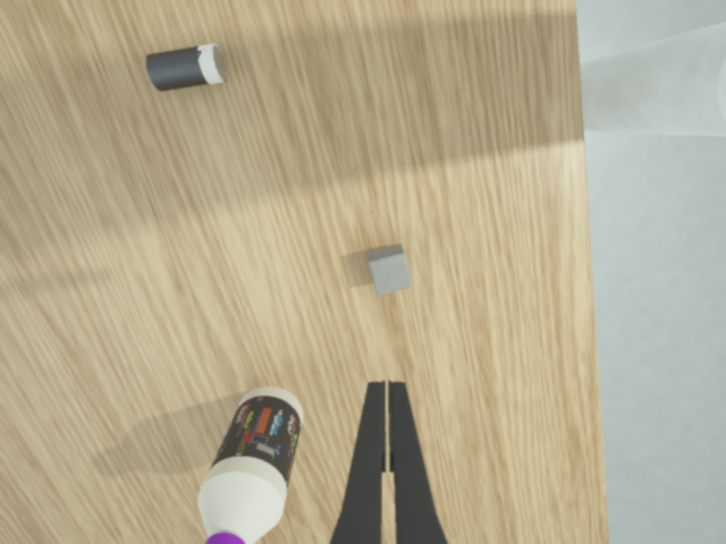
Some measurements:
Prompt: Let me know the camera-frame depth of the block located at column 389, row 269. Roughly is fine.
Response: Maybe 35 cm.

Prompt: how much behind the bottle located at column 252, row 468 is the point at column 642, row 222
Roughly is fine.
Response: The point at column 642, row 222 is 98 cm farther back.

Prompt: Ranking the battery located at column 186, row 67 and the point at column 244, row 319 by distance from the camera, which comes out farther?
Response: That would be the point at column 244, row 319.

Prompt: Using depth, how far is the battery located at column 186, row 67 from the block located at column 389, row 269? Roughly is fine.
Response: approx 21 cm

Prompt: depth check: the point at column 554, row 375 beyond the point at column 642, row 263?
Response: No.

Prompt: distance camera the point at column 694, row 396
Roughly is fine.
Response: Close to 152 cm.

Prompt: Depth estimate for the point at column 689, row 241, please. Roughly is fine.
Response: It's about 133 cm away.

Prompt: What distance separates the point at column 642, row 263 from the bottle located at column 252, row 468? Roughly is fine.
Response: It comes to 144 cm.

